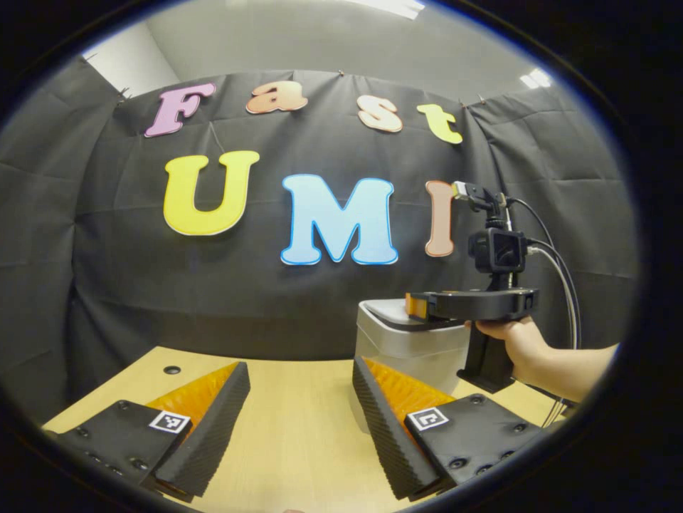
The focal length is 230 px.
So how far away from us is the point at (161, 287) in this picture? No need to be exact.
607 millimeters or so.
How much distance separates the camera from the point at (203, 348)? No need to be exact.
Looks like 650 millimeters.
From this vantage point, how far off is the point at (189, 329)? No need to be exact.
Close to 637 millimeters.
